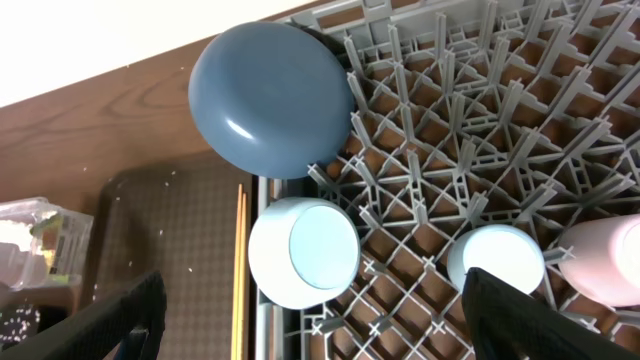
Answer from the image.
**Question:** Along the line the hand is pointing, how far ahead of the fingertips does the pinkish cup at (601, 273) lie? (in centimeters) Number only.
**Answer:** 12.3

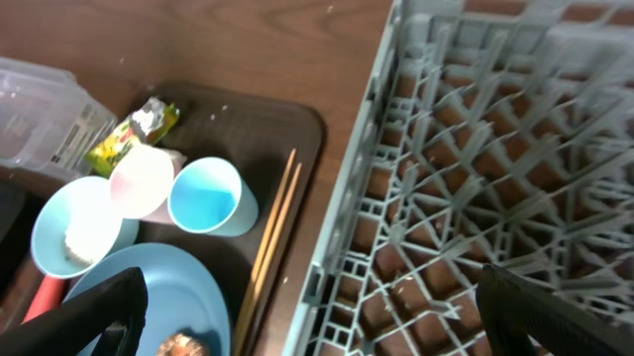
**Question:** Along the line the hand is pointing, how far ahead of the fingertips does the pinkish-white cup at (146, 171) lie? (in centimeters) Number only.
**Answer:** 24.4

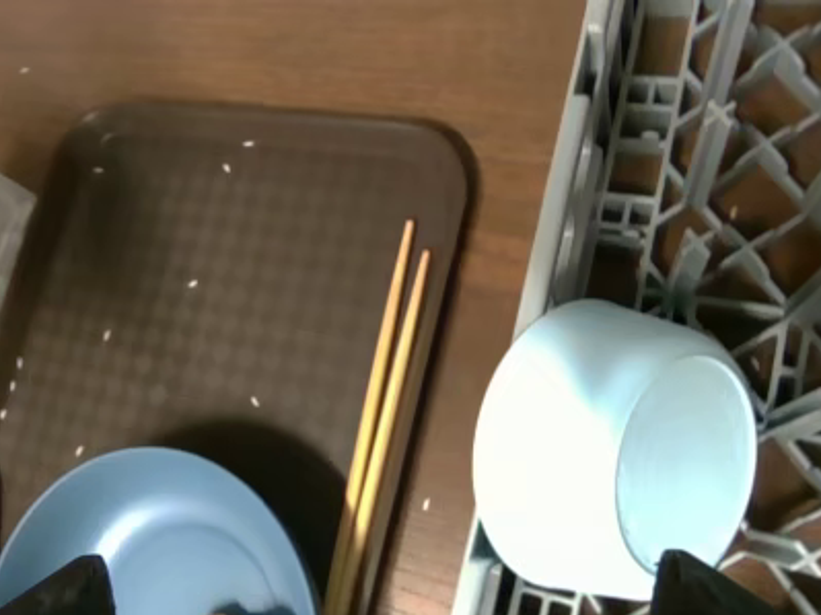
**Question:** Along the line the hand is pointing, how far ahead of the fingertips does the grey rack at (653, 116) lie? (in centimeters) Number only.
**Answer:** 29.6

